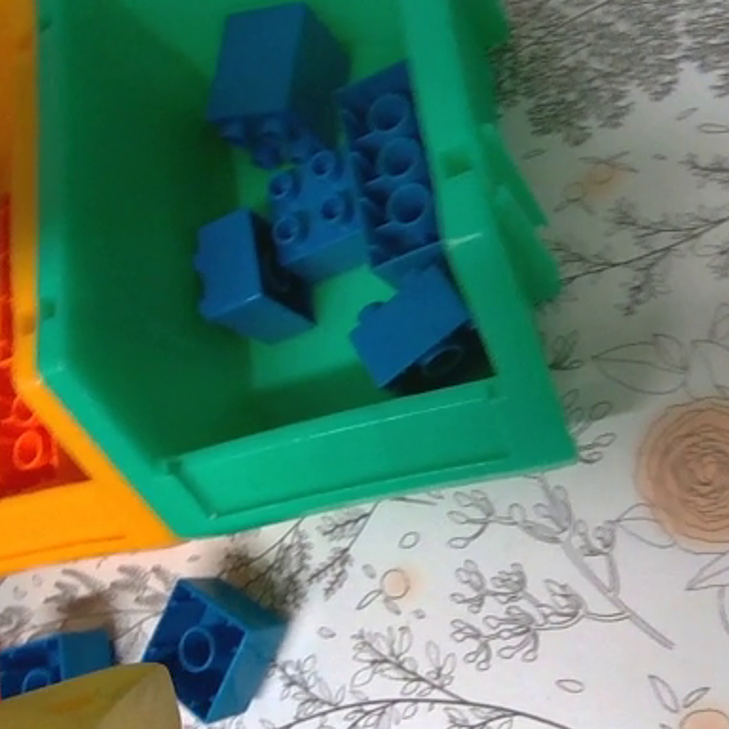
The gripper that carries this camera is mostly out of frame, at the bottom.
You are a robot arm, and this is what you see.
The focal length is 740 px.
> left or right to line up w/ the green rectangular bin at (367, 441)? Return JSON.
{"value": "left"}
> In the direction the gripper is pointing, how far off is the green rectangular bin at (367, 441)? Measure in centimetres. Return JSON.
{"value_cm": 9.8}
